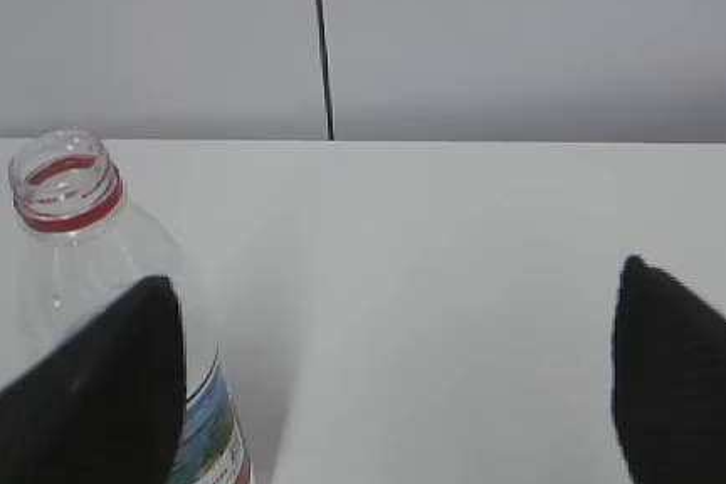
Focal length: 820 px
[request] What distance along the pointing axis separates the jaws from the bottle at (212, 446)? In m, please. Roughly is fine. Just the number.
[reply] 0.15
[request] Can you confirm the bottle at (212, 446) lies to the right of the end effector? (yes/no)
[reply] No.
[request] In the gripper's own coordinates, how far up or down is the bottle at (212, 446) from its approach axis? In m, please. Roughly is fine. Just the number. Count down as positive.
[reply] 0.16
